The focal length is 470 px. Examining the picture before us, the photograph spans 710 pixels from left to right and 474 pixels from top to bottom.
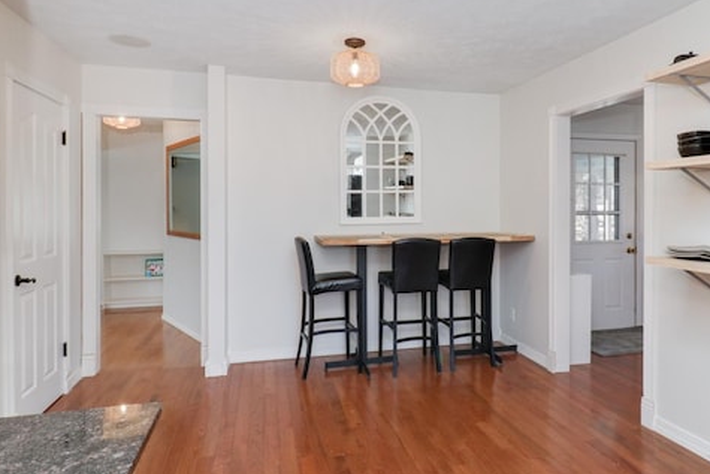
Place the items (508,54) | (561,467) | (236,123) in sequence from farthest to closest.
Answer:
(236,123), (508,54), (561,467)

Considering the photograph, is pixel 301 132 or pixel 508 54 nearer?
pixel 508 54

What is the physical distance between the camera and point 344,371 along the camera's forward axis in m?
3.81

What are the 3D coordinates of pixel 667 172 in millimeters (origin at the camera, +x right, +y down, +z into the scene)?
(1788, -368, 2524)

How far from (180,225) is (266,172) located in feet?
5.23

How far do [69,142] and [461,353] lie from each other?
3.43 meters

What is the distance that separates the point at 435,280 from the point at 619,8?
7.14ft

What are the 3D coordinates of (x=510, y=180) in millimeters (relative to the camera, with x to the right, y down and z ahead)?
(1474, -538, 4283)

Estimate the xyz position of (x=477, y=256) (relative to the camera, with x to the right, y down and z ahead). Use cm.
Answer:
(99, 15, 366)

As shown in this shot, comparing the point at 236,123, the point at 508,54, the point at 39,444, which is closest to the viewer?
the point at 39,444

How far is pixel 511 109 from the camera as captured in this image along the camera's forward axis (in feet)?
13.9

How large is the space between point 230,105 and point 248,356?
212cm

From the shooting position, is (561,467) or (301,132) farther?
(301,132)

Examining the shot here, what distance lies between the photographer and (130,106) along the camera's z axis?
3.80m

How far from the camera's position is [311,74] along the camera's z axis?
3.84m

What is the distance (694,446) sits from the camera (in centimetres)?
238

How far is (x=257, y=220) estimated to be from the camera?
4.04 m

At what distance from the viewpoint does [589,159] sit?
473 cm

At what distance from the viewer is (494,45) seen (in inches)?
122

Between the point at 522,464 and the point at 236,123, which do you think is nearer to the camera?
the point at 522,464

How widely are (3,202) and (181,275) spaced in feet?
8.13

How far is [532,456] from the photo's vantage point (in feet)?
7.87

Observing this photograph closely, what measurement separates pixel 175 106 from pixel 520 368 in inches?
139
